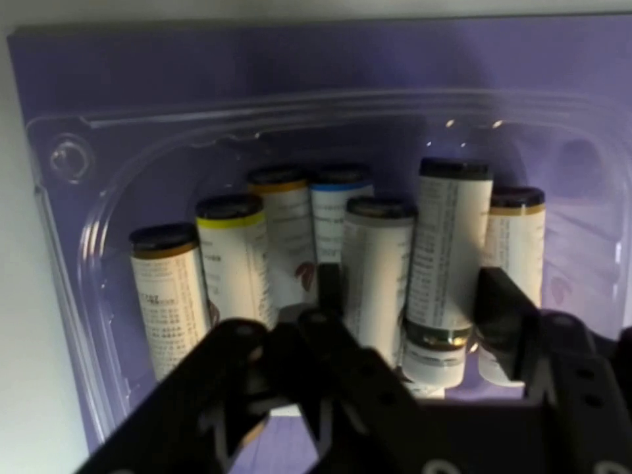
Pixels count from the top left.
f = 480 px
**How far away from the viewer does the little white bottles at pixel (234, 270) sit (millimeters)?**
165 mm

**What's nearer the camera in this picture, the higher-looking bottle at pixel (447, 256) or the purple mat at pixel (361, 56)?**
the higher-looking bottle

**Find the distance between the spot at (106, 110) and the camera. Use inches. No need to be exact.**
8 in

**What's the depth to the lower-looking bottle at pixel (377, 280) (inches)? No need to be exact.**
6 in

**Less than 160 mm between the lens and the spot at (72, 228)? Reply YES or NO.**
NO

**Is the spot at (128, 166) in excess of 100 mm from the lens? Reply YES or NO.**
YES

